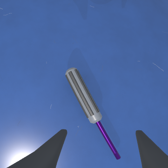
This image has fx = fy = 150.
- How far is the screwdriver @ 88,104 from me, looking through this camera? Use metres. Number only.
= 0.187
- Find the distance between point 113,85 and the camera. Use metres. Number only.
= 0.217
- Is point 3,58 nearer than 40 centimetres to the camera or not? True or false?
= True.
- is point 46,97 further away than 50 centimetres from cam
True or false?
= False.
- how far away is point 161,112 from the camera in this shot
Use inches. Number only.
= 8.5
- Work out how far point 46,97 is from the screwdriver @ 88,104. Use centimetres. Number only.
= 5.8
